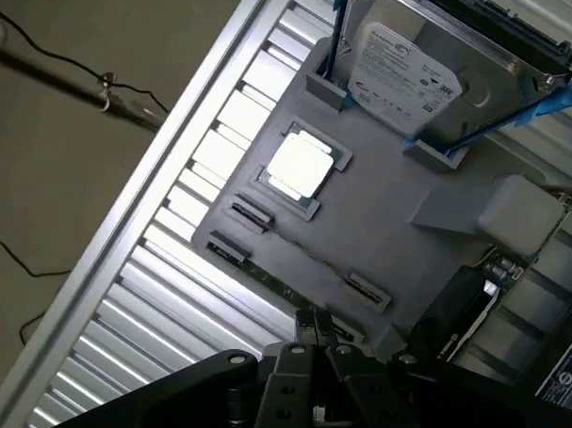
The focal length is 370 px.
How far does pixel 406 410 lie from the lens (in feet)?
0.252

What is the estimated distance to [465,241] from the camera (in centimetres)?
29.5

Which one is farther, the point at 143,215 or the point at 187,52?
the point at 187,52

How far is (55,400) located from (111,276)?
12.6cm

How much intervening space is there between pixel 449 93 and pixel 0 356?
5.228 feet

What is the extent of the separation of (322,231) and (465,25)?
182mm

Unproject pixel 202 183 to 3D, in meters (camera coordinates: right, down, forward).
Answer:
(-0.072, -0.026, 0.317)

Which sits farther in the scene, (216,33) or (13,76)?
(13,76)

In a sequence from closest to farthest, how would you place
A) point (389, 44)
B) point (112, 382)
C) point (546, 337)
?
point (389, 44) → point (546, 337) → point (112, 382)

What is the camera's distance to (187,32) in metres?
1.166

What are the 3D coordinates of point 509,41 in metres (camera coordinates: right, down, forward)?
(0.091, -0.071, 0.151)

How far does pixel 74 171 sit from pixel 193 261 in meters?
1.099

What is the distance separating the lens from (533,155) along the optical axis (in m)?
0.300

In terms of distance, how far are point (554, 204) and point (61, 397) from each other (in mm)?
401

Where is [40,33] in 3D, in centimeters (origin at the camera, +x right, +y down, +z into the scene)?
(-81.6, -60.0, 121.7)

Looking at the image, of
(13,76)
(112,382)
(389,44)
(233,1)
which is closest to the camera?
(389,44)

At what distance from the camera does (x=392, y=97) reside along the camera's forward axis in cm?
24.4

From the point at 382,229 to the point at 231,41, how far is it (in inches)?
7.90

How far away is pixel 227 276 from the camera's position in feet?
1.035

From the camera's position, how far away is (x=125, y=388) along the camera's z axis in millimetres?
323

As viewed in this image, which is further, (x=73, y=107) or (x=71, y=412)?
(x=73, y=107)

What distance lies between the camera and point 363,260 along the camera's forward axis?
301 millimetres

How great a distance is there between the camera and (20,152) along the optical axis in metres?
1.228
